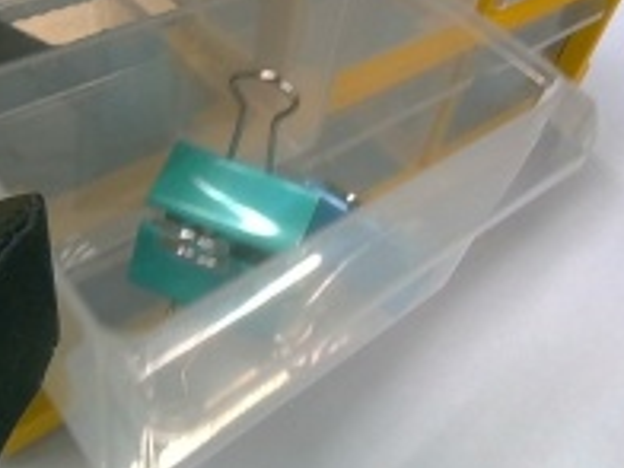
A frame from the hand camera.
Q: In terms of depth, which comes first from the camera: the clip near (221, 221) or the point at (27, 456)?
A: It looks like the clip near (221, 221) is nearer.
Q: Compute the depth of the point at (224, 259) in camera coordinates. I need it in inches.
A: 7.0 inches, roughly.
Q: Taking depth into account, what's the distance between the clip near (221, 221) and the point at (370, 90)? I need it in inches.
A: Estimated: 2.4 inches.
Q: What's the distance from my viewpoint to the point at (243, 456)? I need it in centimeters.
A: Looks like 29.2 centimeters.
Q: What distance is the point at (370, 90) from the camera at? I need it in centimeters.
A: I'd estimate 20.2 centimeters.
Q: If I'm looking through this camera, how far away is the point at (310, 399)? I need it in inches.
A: The point at (310, 399) sits about 12.3 inches away.
